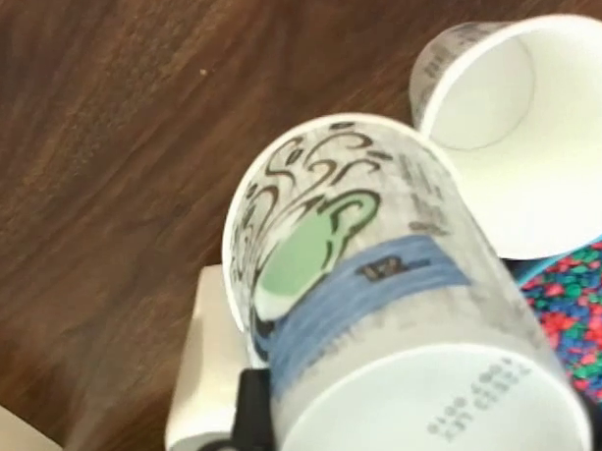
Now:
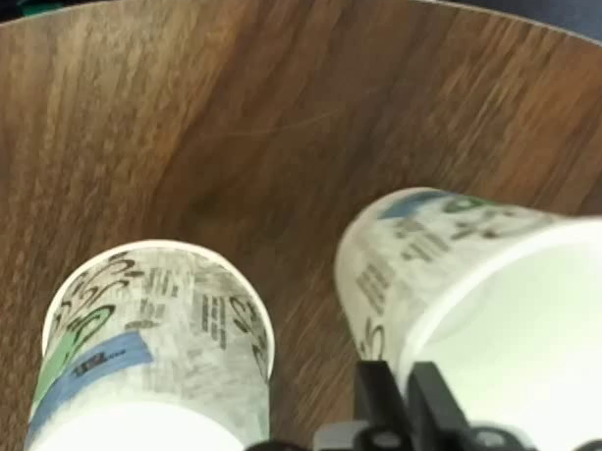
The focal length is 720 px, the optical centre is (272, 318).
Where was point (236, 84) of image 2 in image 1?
out of view
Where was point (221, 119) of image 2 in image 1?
out of view
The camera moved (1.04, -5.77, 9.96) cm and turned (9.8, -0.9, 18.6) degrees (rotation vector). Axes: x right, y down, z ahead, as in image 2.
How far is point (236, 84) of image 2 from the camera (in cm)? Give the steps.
Match in image 1: out of view, so can't triangulate
Depth ~ 25.4 cm
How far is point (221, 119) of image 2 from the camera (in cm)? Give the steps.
Match in image 1: out of view, so can't triangulate
Depth ~ 25.7 cm
